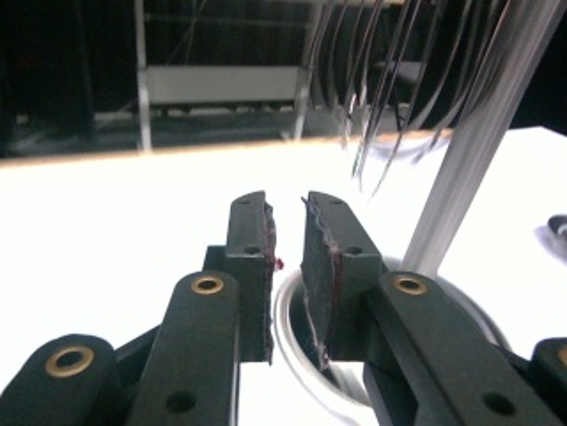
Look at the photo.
[request] Less than 0.1m from the camera: is that where point x=520, y=345 is?
[A] Yes
[B] No
[reply] [B] No
[request] Less than 2.7m from the camera: is that where point x=116, y=119 is?
[A] Yes
[B] No
[reply] [A] Yes
[request] Less than 4m from the camera: is that where point x=286, y=29 is?
[A] No
[B] Yes
[reply] [B] Yes
[request] Less than 0.9m from the camera: is that where point x=385, y=199 is?
[A] No
[B] Yes
[reply] [B] Yes
[request] Less than 3m from the camera: is that where point x=78, y=78 is?
[A] Yes
[B] No
[reply] [A] Yes
[request] Less than 0.8m from the camera: is that where point x=105, y=125 is?
[A] No
[B] Yes
[reply] [A] No
[request] In the actual world, point x=286, y=29 is how far from point x=520, y=345?
[A] 4.17m
[B] 2.74m
[C] 1.80m
[D] 6.33m
[reply] [C] 1.80m
[request] What is the depth value of point x=66, y=34?
[A] 0.83m
[B] 1.34m
[reply] [B] 1.34m
